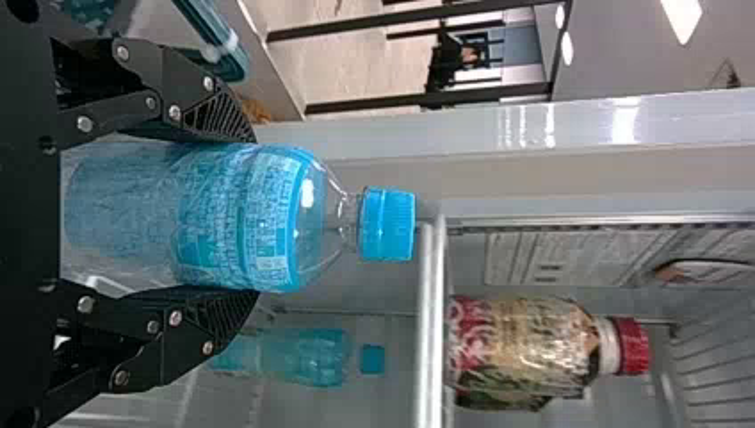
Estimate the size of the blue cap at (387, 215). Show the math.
Actual size ≈ 3.1 cm
Opposite edges: (387, 189), (387, 261)
Size in the image = 261 − 189 = 72 px
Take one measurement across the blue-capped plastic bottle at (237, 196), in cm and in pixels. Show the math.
Actual size ≈ 5.7 cm
Opposite edges: (232, 285), (241, 144)
Size in the image = √((241 − 232)² + (285 − 144)²) = 141 px
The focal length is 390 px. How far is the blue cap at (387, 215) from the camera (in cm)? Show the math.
Depth = focal length × actual size / size in the image = 390 × 3.1 / 72 = 16.8 cm
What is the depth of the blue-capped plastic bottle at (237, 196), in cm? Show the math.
Depth = focal length × actual size / size in the image = 390 × 5.7 / 141 = 15.8 cm
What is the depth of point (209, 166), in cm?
15.3
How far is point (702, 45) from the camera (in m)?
2.246
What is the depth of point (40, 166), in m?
0.081
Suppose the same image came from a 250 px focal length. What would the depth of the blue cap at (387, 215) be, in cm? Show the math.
Depth = focal length × actual size / size in the image = 250 × 3.1 / 72 = 10.8 cm
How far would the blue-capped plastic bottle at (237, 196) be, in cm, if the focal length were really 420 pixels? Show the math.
Depth = focal length × actual size / size in the image = 420 × 5.7 / 141 = 17.0 cm
